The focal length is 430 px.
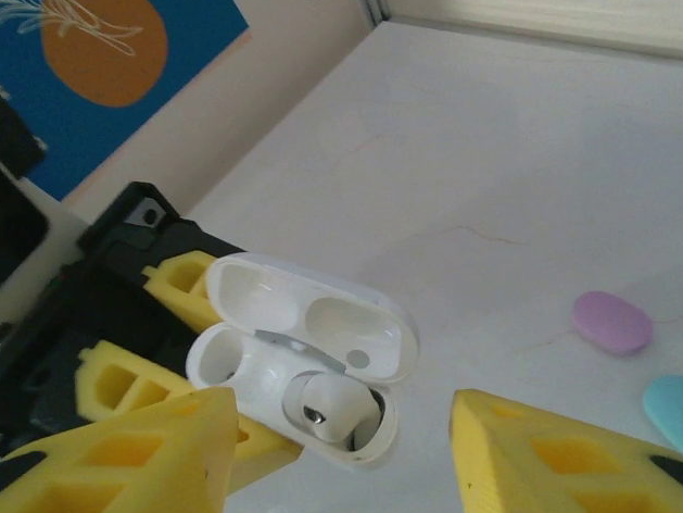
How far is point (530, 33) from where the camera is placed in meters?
0.616

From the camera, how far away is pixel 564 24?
0.570 metres

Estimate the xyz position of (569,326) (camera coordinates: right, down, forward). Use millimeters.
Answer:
(205, 63, 383)

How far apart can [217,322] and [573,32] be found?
648 mm

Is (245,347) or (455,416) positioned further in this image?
(245,347)

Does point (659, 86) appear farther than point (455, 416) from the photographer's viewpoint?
Yes

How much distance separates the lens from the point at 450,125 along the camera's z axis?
0.571m

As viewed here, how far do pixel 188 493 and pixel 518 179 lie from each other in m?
0.491

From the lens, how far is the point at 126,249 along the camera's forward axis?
0.473 ft

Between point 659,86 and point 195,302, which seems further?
point 659,86

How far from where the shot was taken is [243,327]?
0.118 meters

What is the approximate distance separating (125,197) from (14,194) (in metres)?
0.034

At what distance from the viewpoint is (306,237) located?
22.36 inches

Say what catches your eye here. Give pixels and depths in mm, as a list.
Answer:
- earbud (336,413): 96 mm
- pink pebble-like case (610,323): 349 mm

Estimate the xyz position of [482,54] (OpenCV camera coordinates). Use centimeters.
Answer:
(20.7, -29.6, 62.1)

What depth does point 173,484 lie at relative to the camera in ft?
0.200

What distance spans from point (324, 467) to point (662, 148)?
46.8 cm

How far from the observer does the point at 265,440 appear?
115 millimetres
